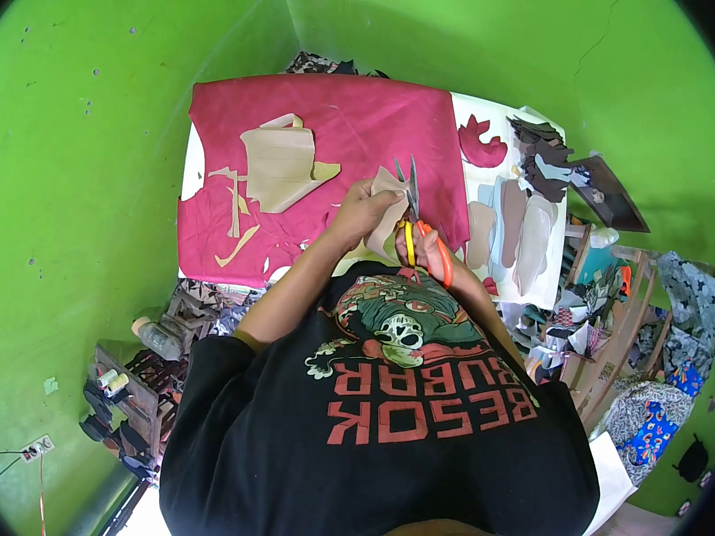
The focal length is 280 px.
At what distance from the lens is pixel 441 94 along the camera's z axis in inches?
25.41

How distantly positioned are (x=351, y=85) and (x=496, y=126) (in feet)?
1.432

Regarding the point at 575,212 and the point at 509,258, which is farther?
the point at 575,212

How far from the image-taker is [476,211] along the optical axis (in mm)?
692

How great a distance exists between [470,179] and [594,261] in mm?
730

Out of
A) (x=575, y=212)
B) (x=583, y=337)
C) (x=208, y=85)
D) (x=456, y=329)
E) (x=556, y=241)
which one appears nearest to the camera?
(x=456, y=329)

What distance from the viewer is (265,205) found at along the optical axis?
67.2cm

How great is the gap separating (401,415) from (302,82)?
0.781 meters

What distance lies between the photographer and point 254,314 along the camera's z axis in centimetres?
37.3

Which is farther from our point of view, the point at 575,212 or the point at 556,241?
the point at 575,212

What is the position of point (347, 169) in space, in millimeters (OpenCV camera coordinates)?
(-24, -251, 668)

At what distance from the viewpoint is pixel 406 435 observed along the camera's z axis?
165 mm

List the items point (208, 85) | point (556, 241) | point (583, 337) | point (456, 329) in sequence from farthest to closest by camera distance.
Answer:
point (583, 337)
point (556, 241)
point (208, 85)
point (456, 329)

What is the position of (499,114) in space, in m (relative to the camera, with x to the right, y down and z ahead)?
(0.435, -0.460, 0.656)

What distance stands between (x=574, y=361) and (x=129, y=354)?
219.7 centimetres

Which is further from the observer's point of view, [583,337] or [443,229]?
[583,337]

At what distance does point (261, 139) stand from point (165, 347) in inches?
37.89

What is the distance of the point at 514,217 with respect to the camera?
2.274 feet

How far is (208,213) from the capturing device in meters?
0.672

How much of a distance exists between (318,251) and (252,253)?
0.383 meters

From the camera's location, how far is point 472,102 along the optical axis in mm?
650

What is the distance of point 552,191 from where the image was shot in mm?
649

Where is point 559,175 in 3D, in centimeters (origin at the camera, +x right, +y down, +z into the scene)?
(60.5, -27.2, 62.0)
